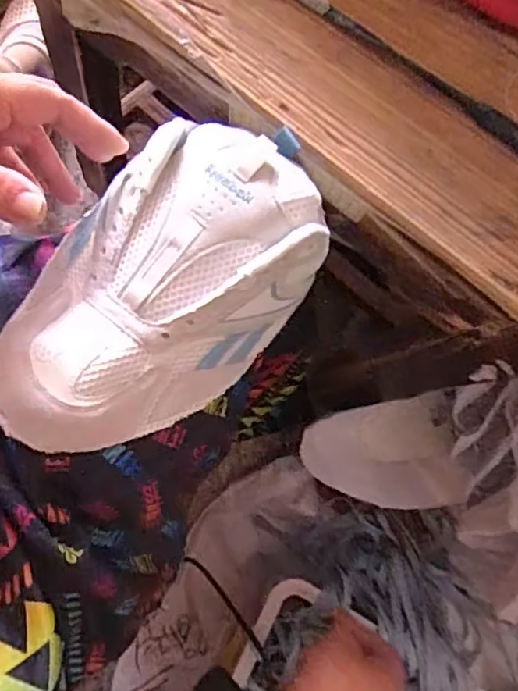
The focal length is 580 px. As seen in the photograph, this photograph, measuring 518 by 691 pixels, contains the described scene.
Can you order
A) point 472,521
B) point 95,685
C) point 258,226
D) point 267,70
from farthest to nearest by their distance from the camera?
point 95,685 > point 472,521 > point 267,70 > point 258,226

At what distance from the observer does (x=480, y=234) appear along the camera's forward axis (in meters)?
0.342

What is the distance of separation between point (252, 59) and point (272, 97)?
0.089ft

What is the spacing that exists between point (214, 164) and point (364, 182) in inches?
3.55

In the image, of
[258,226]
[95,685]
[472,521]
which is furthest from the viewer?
[95,685]

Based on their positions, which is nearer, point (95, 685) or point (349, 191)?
point (349, 191)

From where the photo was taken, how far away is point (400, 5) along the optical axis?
352 millimetres

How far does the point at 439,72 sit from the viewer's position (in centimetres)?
35.0

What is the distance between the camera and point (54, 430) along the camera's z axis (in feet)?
0.935

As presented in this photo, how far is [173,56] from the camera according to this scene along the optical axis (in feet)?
1.100

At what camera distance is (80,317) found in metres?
0.298

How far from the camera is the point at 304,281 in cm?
33.9

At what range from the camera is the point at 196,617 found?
2.298 ft

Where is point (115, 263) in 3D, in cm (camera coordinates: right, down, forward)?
(-7.9, -4.6, 30.4)

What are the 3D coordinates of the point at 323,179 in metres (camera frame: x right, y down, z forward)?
(0.036, -0.100, 0.342)

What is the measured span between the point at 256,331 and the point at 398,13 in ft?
0.701

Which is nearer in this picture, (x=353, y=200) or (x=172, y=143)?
(x=172, y=143)

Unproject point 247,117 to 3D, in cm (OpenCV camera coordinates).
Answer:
(-0.8, -13.9, 33.8)

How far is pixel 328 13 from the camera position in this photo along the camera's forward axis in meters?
0.342

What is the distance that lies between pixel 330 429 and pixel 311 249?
0.333 m

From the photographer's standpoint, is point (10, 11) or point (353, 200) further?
point (10, 11)

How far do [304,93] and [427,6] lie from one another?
0.098 metres

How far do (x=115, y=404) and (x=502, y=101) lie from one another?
284mm
